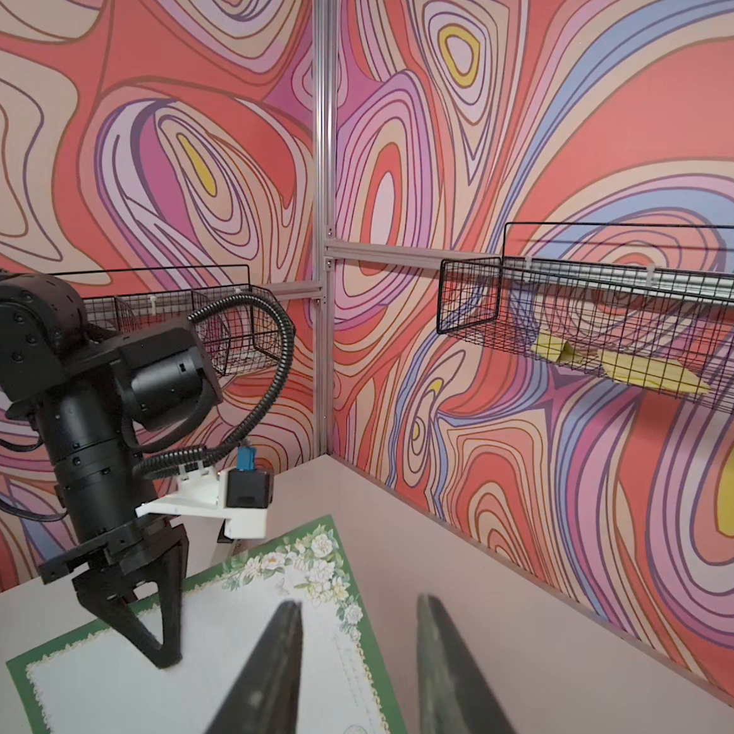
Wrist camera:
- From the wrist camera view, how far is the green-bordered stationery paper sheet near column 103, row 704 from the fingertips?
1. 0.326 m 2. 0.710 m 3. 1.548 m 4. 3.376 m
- 1
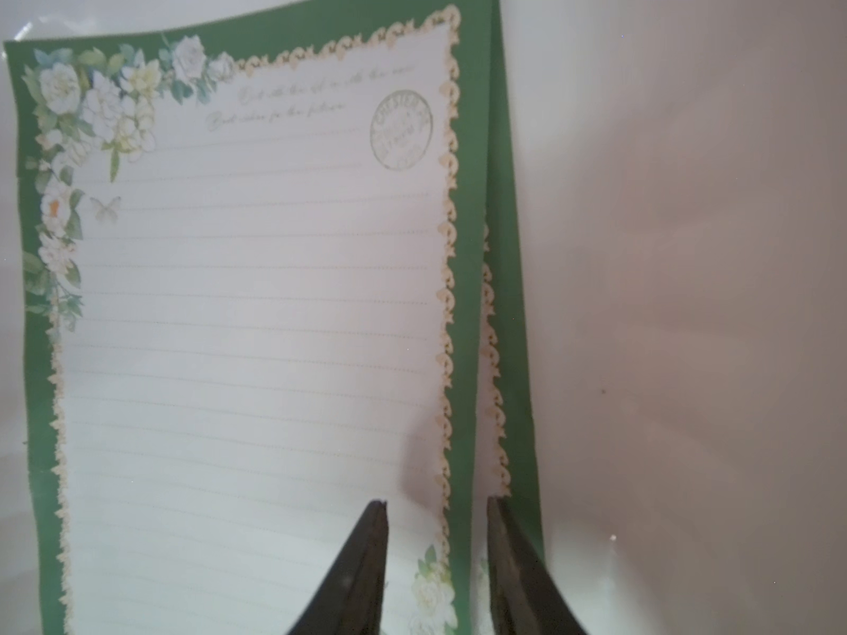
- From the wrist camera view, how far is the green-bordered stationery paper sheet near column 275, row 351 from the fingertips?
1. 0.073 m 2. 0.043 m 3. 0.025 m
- 1
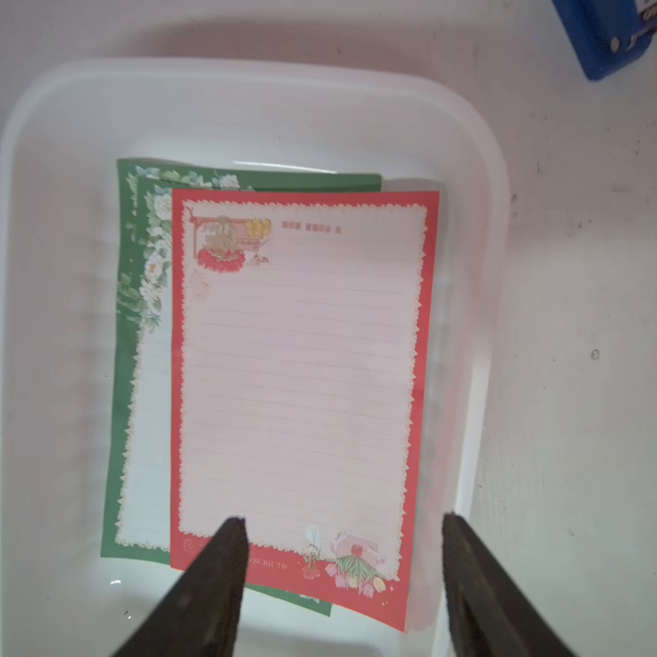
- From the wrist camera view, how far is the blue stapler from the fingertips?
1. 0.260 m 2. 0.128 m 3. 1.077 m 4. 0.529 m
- 1
